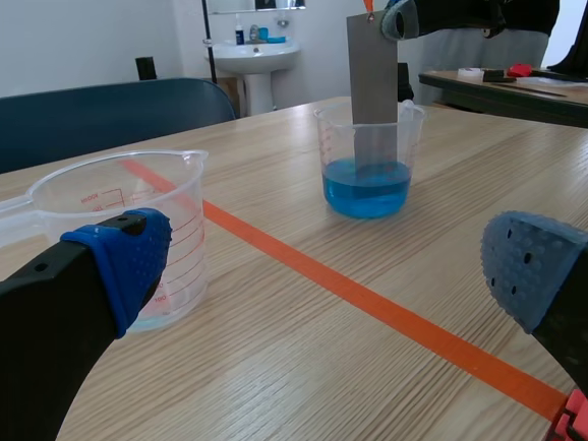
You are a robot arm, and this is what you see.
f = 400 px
Prompt: Quick one: depth of the plate at (x=371, y=78)?
Options: 32.9 cm | 59.2 cm | 18.3 cm | 10.1 cm
Response: 32.9 cm

Prompt: distance camera point (x=274, y=230)
Options: 34.4 cm | 54.2 cm
Response: 34.4 cm

Prompt: What's the z-distance of point (x=581, y=439) from the camera?
Options: 25.9 cm | 15.9 cm
Response: 15.9 cm

Prompt: distance from camera to point (x=372, y=374)?
Options: 41.3 cm | 20.0 cm | 85.3 cm | 9.7 cm
Response: 20.0 cm

Prompt: Farther one, point (x=206, y=347) or point (x=54, y=117)?
Options: point (x=206, y=347) | point (x=54, y=117)
Response: point (x=54, y=117)

